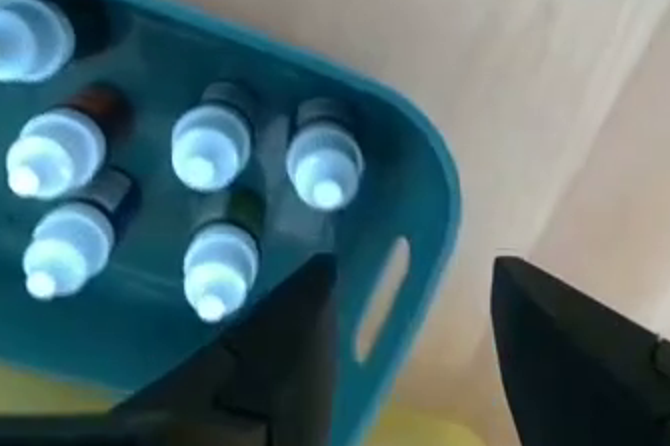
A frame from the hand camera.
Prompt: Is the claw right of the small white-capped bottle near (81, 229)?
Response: yes

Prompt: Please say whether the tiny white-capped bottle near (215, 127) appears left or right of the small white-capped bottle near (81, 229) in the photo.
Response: right

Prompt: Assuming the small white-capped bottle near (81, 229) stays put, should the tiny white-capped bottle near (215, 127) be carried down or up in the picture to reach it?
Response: down

